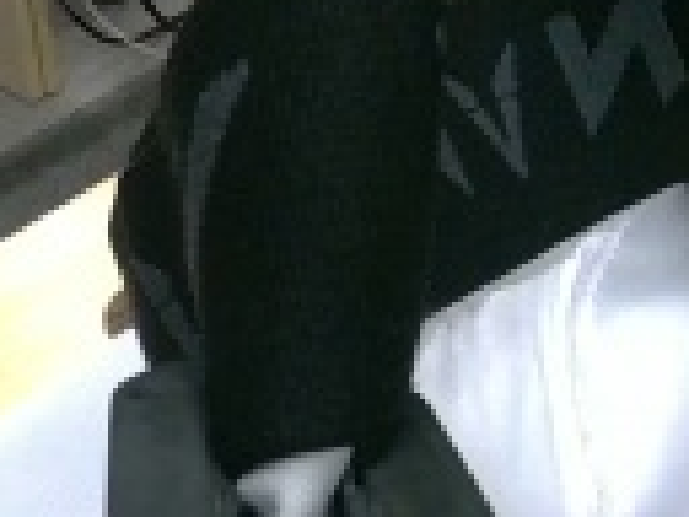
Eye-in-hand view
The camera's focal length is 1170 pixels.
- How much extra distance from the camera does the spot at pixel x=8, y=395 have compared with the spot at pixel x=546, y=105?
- by 9.1 inches
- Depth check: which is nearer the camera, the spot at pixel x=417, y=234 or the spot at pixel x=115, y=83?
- It's the spot at pixel x=417, y=234.
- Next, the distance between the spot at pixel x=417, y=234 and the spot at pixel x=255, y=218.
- roughly 0.5 inches
